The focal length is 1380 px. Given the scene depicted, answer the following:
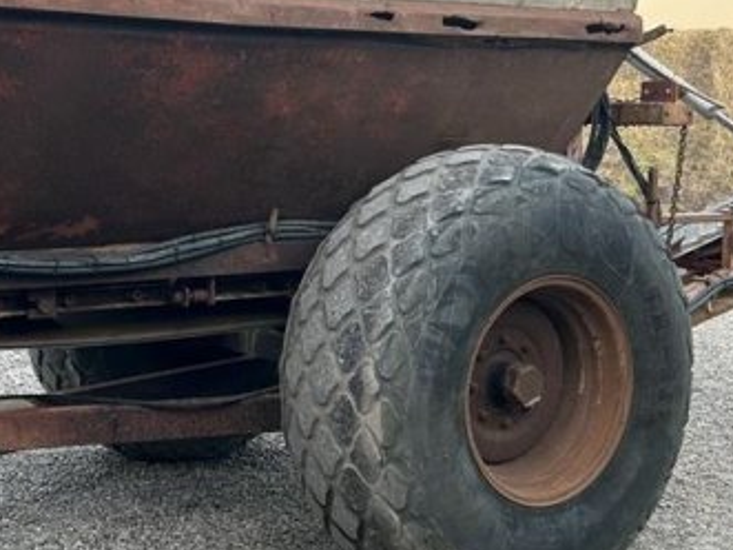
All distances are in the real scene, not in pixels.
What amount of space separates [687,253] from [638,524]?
2064mm

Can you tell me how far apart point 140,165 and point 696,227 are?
329 cm

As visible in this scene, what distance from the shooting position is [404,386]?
3542mm

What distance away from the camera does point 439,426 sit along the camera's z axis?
3.61 m

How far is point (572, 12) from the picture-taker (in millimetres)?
4331

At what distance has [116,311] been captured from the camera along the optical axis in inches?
164

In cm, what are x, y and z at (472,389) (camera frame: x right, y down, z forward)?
(30, 32, 401)

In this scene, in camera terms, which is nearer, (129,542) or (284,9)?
(284,9)

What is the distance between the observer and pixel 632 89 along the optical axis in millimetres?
13885

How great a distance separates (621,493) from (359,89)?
1.37 metres

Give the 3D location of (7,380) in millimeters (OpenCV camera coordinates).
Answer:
(-1887, 555, 7165)

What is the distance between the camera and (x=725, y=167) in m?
16.8

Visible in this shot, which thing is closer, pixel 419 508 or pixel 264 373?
pixel 419 508

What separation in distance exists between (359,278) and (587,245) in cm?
70

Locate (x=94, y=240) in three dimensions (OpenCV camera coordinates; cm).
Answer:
(-75, -9, 378)

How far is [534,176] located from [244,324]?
0.98 meters

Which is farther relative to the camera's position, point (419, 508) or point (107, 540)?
point (107, 540)

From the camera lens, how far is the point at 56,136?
11.4 feet

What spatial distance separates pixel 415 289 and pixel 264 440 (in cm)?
232

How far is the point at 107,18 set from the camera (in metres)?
3.35

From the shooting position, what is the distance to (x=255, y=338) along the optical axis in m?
4.35
